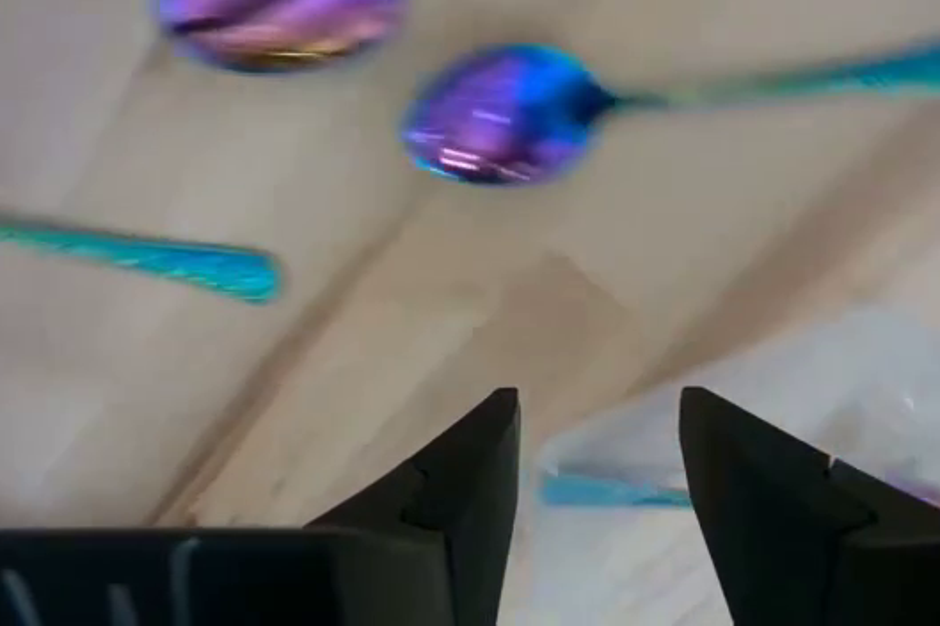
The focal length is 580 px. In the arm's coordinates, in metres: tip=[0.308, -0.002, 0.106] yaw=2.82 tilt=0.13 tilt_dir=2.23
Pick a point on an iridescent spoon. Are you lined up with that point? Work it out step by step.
Iridescent spoon: pixel (496, 128)
Spot straight below the gripper: (550, 229)
Error right in the image ≈ -0.019 m
Error up in the image ≈ 0.039 m
Image right, in the arm's axes = (cos(yaw), sin(yaw)) = (cos(2.82), sin(2.82)) = (-0.949, 0.316)
Image up, in the arm's axes = (-sin(yaw), cos(yaw)) = (-0.316, -0.949)
Move = error right × image right + error up × image up = -0.019 × (-0.949, 0.316) + 0.039 × (-0.316, -0.949) = (0.006, -0.043) m
Goal = tip + move = (0.308, -0.002) + (0.006, -0.043) = (0.314, -0.045) m
Length of the move = √(0.006² + (-0.043)²) = 0.043 m
Lined up (within 0.02 m)? 0.043 ≥ 0.02, so no
